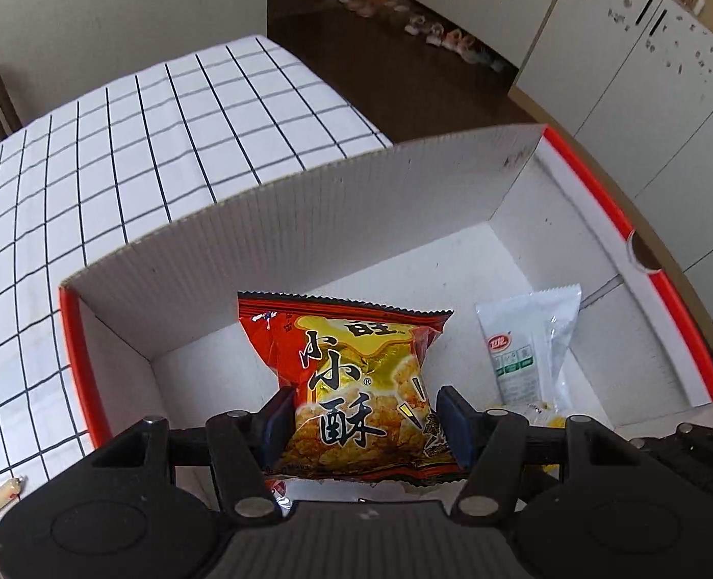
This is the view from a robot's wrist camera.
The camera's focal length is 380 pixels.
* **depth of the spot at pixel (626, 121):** 114 cm
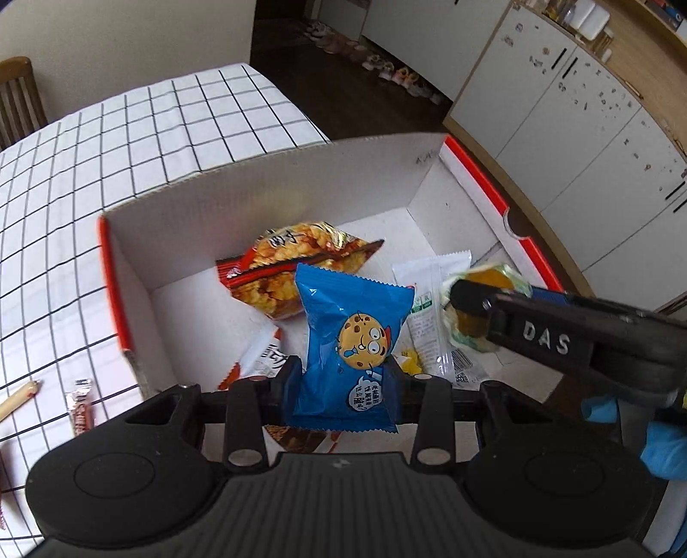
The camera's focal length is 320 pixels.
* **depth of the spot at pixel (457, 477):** 5 cm
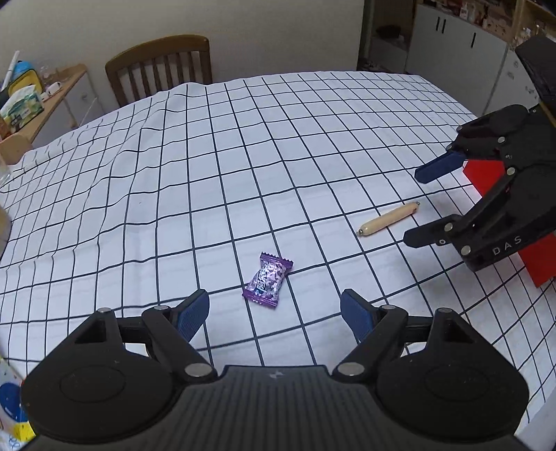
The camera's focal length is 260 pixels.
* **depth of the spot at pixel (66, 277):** 21 cm
